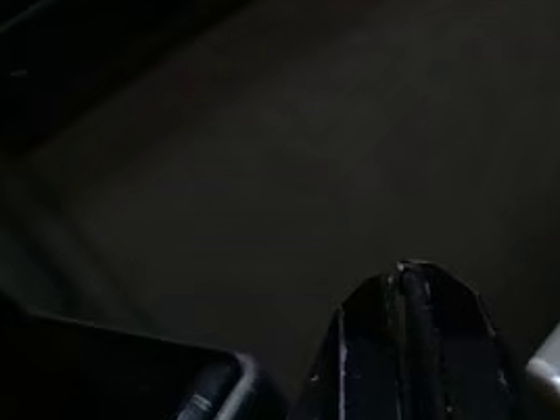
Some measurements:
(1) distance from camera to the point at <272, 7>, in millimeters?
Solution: Estimated at 555 millimeters.
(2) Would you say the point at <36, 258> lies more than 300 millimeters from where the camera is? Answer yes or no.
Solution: yes
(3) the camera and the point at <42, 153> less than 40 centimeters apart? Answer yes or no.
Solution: no
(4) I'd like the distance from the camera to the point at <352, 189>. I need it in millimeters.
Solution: The depth is 635 millimeters.
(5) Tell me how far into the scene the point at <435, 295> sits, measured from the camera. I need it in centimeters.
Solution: Estimated at 9.8 centimeters.
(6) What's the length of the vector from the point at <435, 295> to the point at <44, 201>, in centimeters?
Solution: Roughly 47.8 centimeters.
